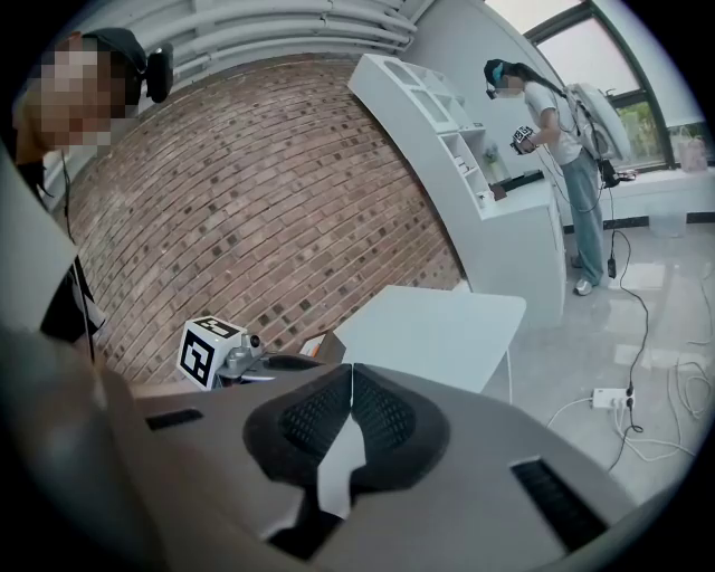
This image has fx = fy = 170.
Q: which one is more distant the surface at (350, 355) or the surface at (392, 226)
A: surface at (392, 226)
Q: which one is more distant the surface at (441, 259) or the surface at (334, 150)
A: surface at (441, 259)
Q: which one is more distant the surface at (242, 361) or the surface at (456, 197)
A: surface at (456, 197)
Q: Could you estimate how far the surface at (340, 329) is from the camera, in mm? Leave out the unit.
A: 733
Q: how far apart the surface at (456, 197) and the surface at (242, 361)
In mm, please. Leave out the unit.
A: 1104
